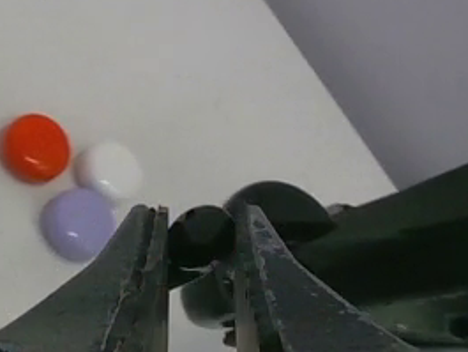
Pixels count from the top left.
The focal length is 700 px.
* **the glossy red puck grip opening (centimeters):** 4.9
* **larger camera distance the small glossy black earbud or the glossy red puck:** glossy red puck
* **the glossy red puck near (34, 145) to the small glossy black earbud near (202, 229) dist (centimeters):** 34.9
